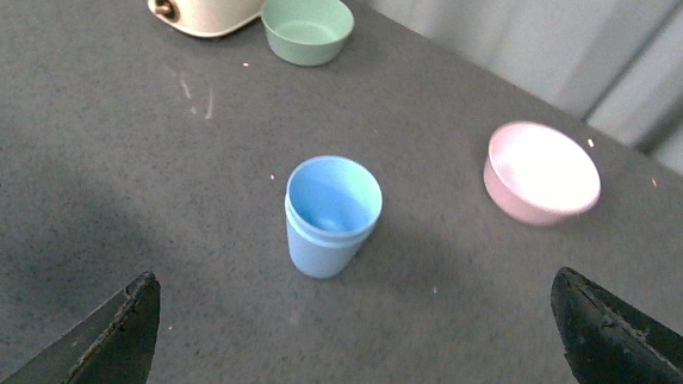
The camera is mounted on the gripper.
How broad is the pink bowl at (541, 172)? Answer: 116 mm
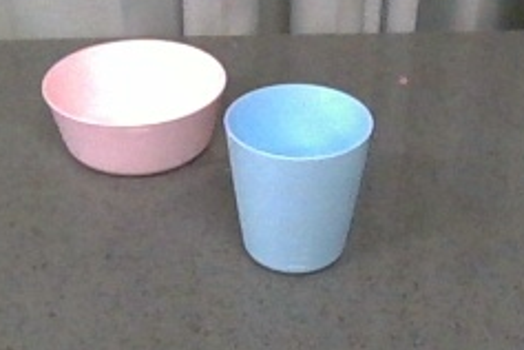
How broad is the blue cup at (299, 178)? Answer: 65 mm
